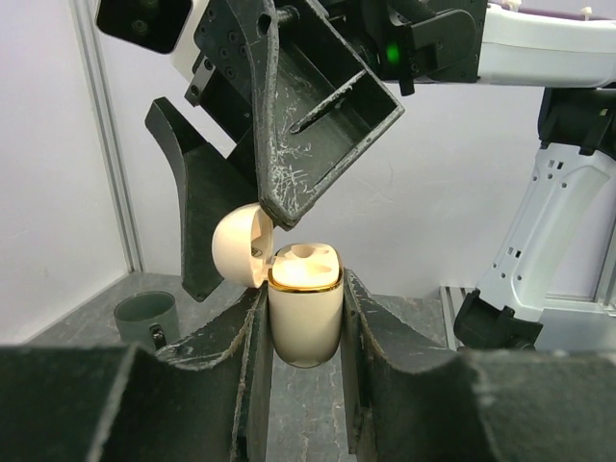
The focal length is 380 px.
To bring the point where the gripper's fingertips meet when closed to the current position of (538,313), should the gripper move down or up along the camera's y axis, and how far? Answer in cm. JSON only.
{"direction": "down", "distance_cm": 7.1}

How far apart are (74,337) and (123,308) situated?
0.160 metres

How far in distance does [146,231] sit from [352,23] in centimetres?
79.0

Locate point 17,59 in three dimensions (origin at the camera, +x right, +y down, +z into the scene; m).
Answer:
(-0.507, -0.297, 0.640)

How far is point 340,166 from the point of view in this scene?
0.458 feet

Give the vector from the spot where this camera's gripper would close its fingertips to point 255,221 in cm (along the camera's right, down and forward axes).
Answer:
(-1.6, -2.2, -3.3)

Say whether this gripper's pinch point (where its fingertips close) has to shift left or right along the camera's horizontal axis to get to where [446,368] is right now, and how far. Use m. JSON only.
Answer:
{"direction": "right", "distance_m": 0.016}

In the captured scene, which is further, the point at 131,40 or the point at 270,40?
the point at 131,40

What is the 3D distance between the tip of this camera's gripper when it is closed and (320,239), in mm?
655

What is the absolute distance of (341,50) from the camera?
15.7 cm

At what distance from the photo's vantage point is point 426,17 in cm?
24.3

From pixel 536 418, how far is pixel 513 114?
0.734 metres

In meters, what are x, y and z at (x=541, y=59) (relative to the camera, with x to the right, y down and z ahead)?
(0.191, -0.145, 0.312)

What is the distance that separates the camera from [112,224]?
87.0cm

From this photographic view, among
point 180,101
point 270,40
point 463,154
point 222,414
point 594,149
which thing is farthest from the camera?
point 180,101

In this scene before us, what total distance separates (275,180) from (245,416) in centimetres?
7.2

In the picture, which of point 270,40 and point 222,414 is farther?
point 270,40

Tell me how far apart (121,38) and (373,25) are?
157 millimetres

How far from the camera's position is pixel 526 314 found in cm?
41.1

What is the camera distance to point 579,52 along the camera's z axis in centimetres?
32.1

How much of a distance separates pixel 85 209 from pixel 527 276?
0.822 meters

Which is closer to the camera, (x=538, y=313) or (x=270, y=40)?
(x=270, y=40)

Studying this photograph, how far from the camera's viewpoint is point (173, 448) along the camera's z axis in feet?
0.142

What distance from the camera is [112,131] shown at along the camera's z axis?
2.698ft

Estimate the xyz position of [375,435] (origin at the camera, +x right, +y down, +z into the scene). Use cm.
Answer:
(1.1, 3.7, 6.9)

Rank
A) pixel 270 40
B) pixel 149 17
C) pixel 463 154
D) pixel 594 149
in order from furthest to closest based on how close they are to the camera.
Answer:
pixel 463 154 > pixel 594 149 > pixel 149 17 > pixel 270 40

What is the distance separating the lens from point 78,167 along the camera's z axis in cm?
77.0
